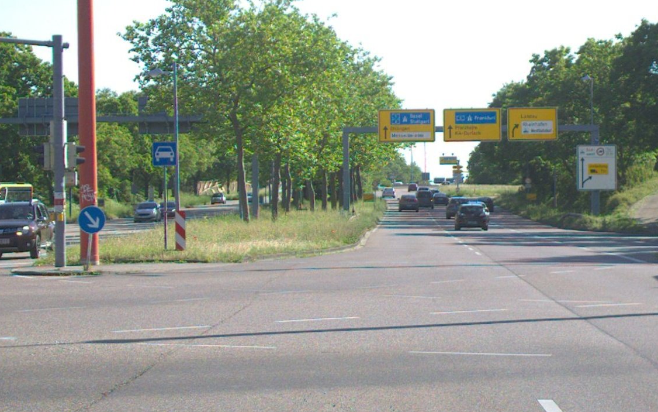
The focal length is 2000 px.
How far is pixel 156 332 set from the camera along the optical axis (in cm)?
2327

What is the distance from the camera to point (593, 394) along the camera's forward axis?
53.0 ft

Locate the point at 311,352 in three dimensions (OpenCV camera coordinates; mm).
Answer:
(-176, 1473, 20295)

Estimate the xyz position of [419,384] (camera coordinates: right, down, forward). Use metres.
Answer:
(0.76, 1.50, 16.88)

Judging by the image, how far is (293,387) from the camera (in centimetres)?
1661

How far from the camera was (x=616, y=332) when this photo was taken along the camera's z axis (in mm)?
23667

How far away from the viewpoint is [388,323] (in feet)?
82.6

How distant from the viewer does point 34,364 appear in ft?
62.2

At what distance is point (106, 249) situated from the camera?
48.2m

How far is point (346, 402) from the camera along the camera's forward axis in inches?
606

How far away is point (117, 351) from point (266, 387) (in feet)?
13.5

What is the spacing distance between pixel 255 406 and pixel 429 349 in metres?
5.69

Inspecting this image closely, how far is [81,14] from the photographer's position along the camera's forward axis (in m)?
48.3

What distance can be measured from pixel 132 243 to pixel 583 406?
35.8 metres

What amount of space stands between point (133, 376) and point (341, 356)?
2.88 meters

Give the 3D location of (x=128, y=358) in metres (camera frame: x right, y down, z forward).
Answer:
(-1.96, 1.48, 19.63)

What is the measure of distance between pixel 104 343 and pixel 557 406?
736 centimetres
